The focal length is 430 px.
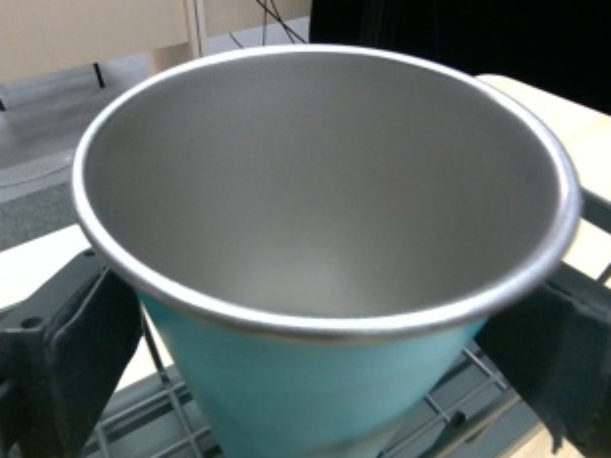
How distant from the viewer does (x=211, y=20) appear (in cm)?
148.7

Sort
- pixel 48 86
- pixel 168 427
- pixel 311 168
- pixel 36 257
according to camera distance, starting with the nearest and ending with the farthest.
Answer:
pixel 311 168, pixel 168 427, pixel 36 257, pixel 48 86

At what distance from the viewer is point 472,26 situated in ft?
3.604

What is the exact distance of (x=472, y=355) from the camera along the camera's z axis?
19.9 centimetres

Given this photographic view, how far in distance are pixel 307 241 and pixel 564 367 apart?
7.2 centimetres

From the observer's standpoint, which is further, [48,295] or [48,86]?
[48,86]

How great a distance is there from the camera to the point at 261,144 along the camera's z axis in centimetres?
10.6

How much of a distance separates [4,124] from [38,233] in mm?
736

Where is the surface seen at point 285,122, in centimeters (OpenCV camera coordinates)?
(-0.5, -2.6, 10.4)

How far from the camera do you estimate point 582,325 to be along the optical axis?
72mm

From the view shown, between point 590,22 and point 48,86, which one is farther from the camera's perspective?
point 48,86

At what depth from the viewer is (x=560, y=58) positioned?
3.135 feet

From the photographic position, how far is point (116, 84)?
1915 mm

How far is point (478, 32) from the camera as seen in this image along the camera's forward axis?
109.2 cm

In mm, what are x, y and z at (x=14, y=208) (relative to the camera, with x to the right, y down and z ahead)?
(-902, -65, 1268)

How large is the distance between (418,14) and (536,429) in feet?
4.090

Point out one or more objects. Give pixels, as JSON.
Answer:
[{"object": "teal cup", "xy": [319, 267]}]

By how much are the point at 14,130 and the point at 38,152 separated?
0.710 feet
